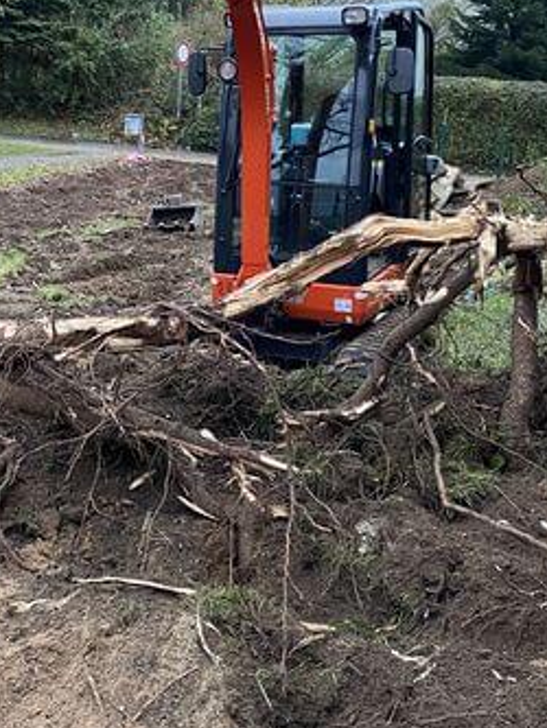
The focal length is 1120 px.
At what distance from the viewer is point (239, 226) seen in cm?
698

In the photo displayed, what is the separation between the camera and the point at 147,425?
15.4 ft

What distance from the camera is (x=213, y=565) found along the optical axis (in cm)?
429

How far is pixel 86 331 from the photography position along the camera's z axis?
492 centimetres

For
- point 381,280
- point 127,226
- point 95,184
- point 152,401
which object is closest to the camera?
point 152,401

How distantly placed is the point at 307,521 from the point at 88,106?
25.5m

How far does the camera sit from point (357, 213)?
667 cm

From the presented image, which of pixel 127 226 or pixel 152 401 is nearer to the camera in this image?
pixel 152 401

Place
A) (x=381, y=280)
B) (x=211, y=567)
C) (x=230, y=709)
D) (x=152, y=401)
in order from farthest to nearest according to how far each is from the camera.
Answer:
(x=381, y=280)
(x=152, y=401)
(x=211, y=567)
(x=230, y=709)

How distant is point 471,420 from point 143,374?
1.55 m

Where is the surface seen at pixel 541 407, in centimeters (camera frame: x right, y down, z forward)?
(127, 20, 544)

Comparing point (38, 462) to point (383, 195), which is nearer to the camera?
point (38, 462)

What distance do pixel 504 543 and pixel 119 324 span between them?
6.11 feet

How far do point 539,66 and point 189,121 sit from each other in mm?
9748

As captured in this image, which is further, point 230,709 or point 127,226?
point 127,226

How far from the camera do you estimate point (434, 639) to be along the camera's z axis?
3883 millimetres

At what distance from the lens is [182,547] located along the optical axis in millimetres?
4427

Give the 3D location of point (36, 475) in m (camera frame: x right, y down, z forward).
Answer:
(-1.03, 0.48, 4.83)

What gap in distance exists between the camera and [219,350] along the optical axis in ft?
17.1

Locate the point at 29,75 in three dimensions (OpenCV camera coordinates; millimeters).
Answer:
(-6204, -7355, 27689)

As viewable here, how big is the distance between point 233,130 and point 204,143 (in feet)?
65.7

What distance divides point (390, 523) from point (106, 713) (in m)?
1.41

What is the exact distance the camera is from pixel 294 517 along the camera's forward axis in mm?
4274
